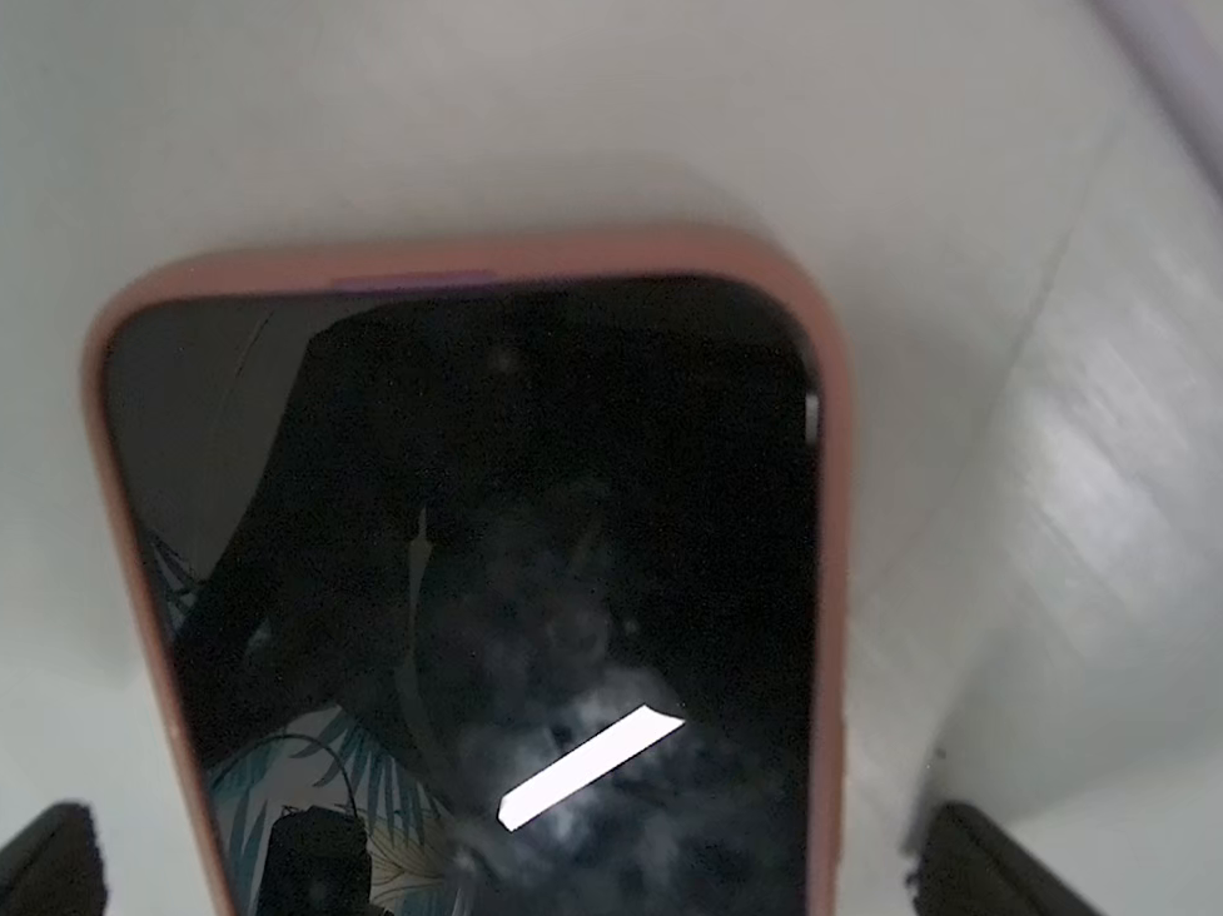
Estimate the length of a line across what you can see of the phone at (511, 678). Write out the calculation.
Actual size ≈ 7.8 cm
Endpoints: (153, 678), (840, 678)
Size in the image = 840 − 153 = 687 px
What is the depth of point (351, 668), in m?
0.096
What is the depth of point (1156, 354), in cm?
7.7
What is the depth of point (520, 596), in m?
0.089
